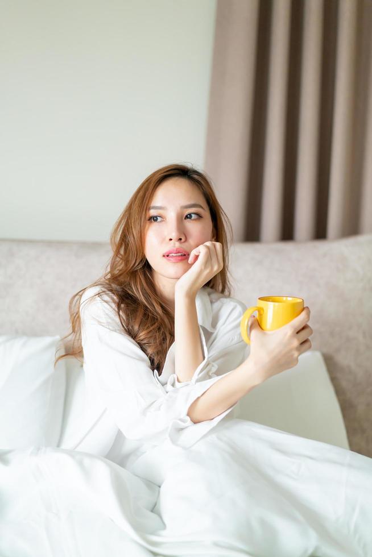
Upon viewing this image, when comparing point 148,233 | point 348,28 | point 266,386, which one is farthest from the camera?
point 348,28

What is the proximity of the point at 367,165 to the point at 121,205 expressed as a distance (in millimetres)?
1025

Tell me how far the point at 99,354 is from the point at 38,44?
1429mm

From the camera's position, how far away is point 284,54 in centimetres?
197

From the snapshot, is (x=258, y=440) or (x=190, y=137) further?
(x=190, y=137)

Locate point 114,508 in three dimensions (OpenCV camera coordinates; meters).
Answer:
(-0.13, 0.42, 0.91)

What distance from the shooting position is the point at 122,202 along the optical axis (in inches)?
81.4

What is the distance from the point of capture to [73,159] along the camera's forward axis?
2.03m

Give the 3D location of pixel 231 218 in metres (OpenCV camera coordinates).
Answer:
(0.19, -0.25, 2.03)

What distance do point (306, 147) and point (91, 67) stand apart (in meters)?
0.94

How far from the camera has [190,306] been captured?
1.19 m

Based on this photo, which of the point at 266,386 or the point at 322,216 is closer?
the point at 266,386

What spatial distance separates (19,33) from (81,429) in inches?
62.2

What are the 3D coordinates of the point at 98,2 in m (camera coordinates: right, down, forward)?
(-0.36, -1.13, 2.02)

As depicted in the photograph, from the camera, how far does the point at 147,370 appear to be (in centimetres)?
118

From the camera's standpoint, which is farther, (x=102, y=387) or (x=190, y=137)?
(x=190, y=137)

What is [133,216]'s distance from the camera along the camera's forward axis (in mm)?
1369

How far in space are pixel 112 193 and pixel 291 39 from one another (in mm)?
999

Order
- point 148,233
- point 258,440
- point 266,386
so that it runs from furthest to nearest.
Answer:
1. point 266,386
2. point 148,233
3. point 258,440

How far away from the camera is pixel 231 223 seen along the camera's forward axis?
6.69 ft

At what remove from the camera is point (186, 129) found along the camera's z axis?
208 cm

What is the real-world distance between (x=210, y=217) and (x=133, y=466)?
705 mm

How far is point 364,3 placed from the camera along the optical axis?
201cm
